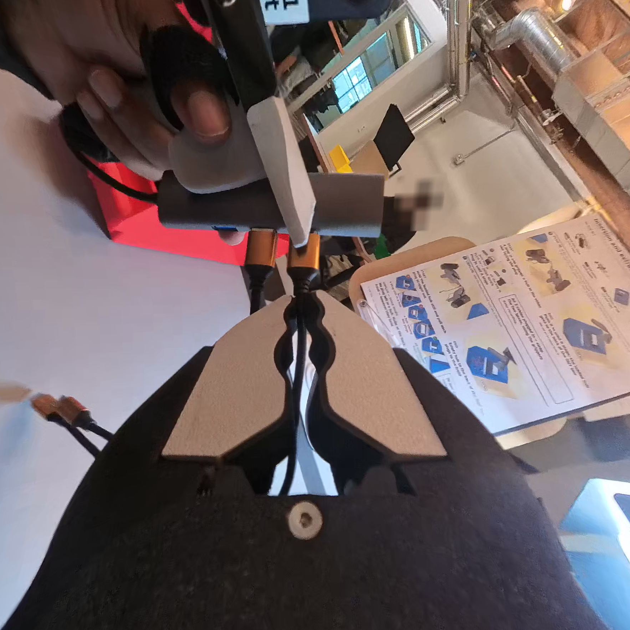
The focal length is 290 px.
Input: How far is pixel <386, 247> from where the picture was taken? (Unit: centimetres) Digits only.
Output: 217.9
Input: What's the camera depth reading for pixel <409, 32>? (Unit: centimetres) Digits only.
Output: 461.9
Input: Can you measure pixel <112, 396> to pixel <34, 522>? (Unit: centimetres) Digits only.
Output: 9.3
